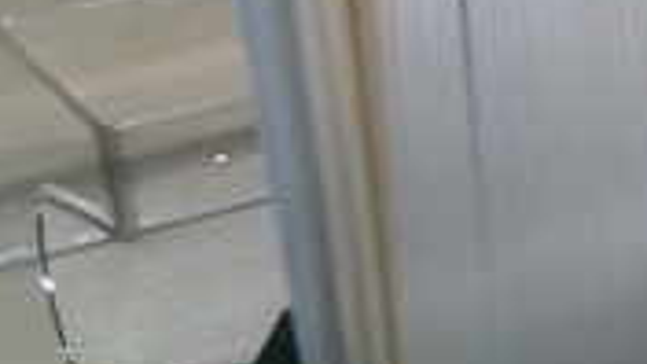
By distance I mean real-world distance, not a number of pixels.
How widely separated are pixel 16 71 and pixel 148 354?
0.105m

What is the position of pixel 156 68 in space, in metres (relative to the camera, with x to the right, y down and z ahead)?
(-0.060, -0.042, 0.318)

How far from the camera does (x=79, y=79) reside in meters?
0.319

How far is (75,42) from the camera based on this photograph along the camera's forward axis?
0.323 metres

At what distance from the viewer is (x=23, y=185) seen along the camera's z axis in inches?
12.13

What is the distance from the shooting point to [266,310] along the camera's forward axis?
0.290m

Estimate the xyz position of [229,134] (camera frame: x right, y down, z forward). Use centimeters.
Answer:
(-3.3, -1.7, 30.8)

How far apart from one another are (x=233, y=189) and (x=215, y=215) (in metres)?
0.011

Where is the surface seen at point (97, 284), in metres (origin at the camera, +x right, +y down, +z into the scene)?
(-0.077, 0.036, 0.298)

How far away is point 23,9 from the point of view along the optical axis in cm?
22.9

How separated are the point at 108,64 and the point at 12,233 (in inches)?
2.75

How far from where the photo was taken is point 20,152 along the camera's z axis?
311mm

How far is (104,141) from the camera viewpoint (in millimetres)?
310

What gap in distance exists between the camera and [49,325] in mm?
296

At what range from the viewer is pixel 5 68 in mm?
233
